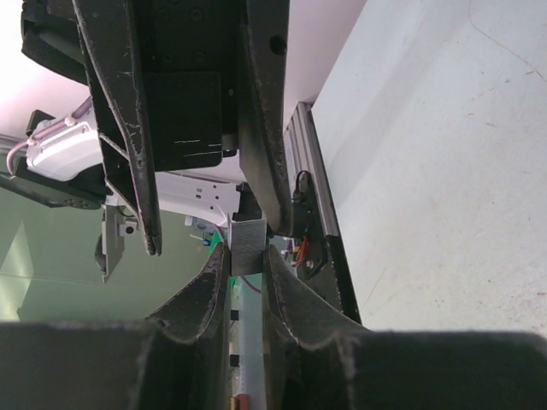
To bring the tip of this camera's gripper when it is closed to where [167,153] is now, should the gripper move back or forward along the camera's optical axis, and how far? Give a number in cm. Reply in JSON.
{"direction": "forward", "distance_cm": 3.7}

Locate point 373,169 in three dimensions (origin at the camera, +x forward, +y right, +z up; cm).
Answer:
(50.6, 13.3, 4.8)

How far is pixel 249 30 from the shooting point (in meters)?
0.151

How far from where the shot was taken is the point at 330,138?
65.3 cm

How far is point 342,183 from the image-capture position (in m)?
0.583

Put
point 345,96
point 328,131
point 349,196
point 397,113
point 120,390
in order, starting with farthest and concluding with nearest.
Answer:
point 328,131 > point 345,96 > point 349,196 > point 397,113 > point 120,390

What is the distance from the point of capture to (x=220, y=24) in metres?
0.170

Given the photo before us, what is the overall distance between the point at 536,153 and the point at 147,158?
29.8 centimetres

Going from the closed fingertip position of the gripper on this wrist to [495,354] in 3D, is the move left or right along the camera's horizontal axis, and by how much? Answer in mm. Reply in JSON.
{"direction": "right", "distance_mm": 30}

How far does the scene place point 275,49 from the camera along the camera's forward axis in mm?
158

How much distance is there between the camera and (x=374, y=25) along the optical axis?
1.860 feet

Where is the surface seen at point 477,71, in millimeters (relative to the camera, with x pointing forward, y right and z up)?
(363, 195, 129)

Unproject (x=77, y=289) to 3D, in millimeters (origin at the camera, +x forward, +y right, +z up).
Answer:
(1695, -936, -401)

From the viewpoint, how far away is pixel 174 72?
172mm

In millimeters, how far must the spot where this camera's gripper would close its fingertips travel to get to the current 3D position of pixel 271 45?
85

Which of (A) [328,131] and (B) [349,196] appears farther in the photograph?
(A) [328,131]

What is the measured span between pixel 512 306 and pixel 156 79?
29.8cm

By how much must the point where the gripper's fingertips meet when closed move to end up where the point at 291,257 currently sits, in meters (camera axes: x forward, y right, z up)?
(0.569, 0.043, -0.085)

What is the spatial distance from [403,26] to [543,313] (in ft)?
1.261

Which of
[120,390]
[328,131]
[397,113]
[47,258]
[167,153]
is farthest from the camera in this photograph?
[47,258]

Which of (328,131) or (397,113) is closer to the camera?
(397,113)

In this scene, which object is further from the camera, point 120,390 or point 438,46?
point 438,46

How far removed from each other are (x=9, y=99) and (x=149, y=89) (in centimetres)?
76.9

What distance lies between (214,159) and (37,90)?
0.726m

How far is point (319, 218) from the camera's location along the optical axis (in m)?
0.615

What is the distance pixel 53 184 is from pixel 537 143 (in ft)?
1.656

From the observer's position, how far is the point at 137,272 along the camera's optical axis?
1.705 metres
